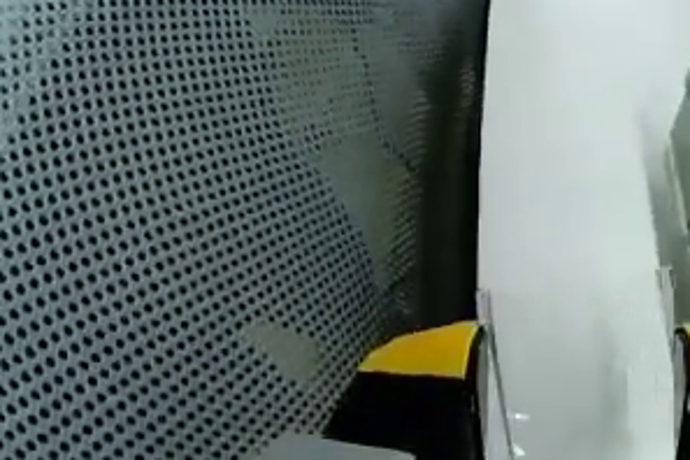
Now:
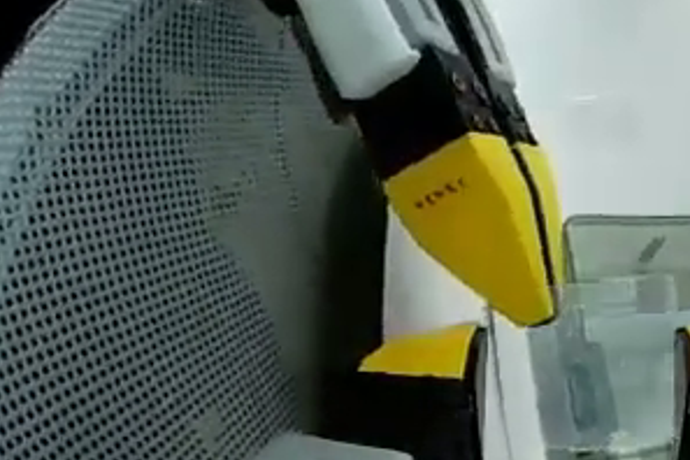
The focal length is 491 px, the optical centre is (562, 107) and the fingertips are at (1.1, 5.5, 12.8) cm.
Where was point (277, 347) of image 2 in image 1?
[366, 259]
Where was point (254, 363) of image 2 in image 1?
[337, 279]
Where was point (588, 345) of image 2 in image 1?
out of view
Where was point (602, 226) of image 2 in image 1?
out of view
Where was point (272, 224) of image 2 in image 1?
[356, 124]
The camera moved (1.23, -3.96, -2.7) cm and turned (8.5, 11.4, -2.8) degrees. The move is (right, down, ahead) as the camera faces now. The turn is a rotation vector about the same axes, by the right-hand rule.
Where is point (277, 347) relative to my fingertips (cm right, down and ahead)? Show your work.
Same point in image 1: (366, 259)
Lens distortion: too large to triangulate
Depth by eye: about 16.4 cm
Right of the camera: about -12.1 cm
Down from the camera: about 10.2 cm
Offset = (right, down, depth) - fingertips = (-12.1, 10.2, 16.4) - (1.1, 5.5, 12.8) = (-13.2, 4.7, 3.6) cm
Would the fingertips close on that exact spot? no
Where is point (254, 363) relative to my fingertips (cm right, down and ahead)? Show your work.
Same point in image 1: (337, 279)
Lens distortion: too large to triangulate
Depth by eye: about 14.8 cm
Right of the camera: about -12.4 cm
Down from the camera: about 10.3 cm
Offset = (right, down, depth) - fingertips = (-12.4, 10.3, 14.8) - (1.1, 5.5, 12.8) = (-13.5, 4.8, 2.0) cm
Would the fingertips close on that exact spot? no
